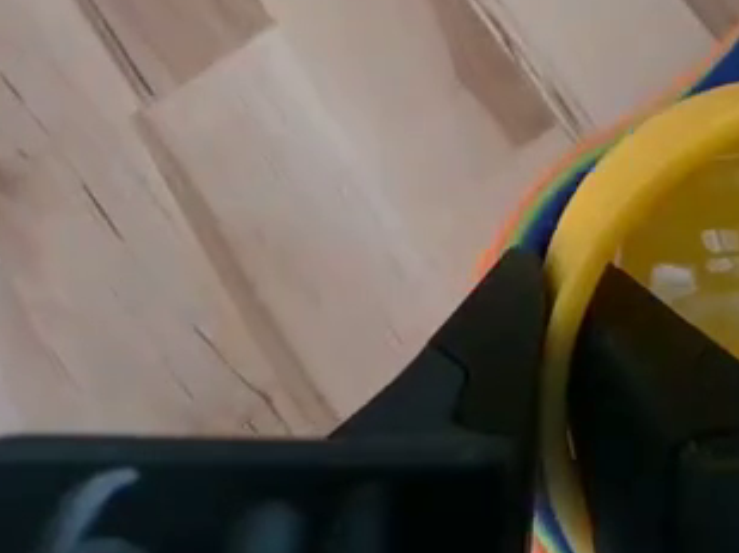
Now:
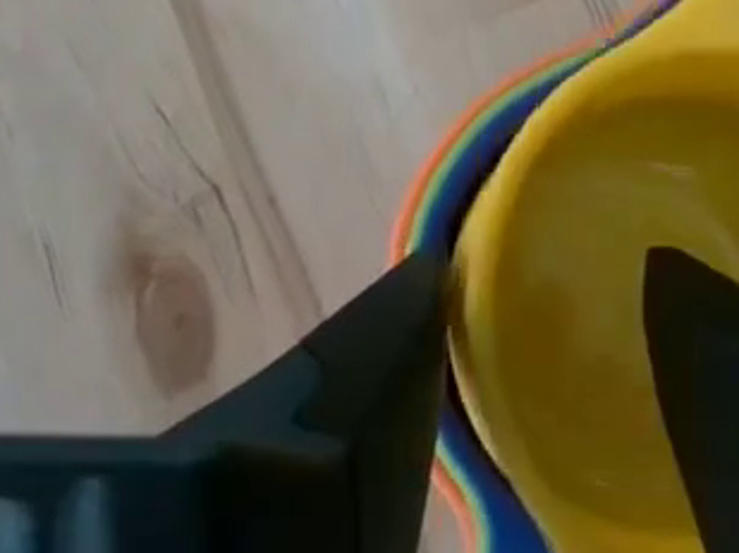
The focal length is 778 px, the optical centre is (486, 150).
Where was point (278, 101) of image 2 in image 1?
[306, 301]
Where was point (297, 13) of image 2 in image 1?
[308, 214]
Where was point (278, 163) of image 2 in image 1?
[317, 360]
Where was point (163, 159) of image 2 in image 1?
[212, 379]
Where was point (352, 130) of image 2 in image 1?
[379, 313]
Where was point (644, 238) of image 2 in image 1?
moved
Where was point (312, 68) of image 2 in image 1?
[330, 262]
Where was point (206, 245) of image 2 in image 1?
hidden
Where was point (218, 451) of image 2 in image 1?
on the gripper
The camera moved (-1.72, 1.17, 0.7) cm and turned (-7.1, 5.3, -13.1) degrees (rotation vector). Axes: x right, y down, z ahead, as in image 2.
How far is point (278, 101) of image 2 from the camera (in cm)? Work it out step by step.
In image 1: (306, 301)
Lens distortion: small
Corrected for the turn = (306, 301) rotated by (7.1, -5.3, 13.1) degrees = (212, 153)
Shift in x = 212 - 278 = -66 px
Pixels from centre = 212 - 486 = -274 px
Depth = (focal length * move right - pixels from centre * move ahead) / shift = (778 * (-1.72) - (-274) * 0.7) / (-66) = (-1338.16 - (-191.8)) / (-66) = -1146.36 / (-66) = 17.4 cm
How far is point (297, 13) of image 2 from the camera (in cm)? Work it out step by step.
In image 1: (308, 214)
Lens distortion: small
Corrected for the turn = (308, 214) rotated by (7.1, -5.3, 13.1) degrees = (232, 67)
Shift in x = 232 - 297 = -65 px
Pixels from centre = 232 - 486 = -254 px
Depth = (focal length * move right - pixels from centre * move ahead) / shift = (778 * (-1.72) - (-254) * 0.7) / (-65) = (-1338.16 - (-177.8)) / (-65) = -1160.36 / (-65) = 17.9 cm
